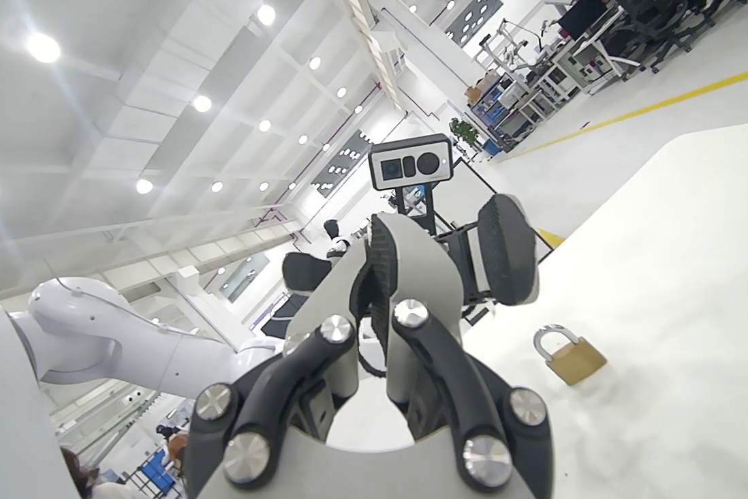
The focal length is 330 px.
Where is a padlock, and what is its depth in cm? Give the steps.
Location: (569, 356)
Endpoints: (550, 368), (582, 336)
Apparent size = √((582 − 550)² + (368 − 336)²) = 45 px
Real size ≈ 4.1 cm
Distance = focal length × real size / apparent size = 330 × 4.1 / 45 = 30.1 cm
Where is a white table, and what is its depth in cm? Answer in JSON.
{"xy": [702, 275], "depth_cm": 26.8}
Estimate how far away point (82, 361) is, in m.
0.444
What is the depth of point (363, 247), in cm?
13.8
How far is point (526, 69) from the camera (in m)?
5.274
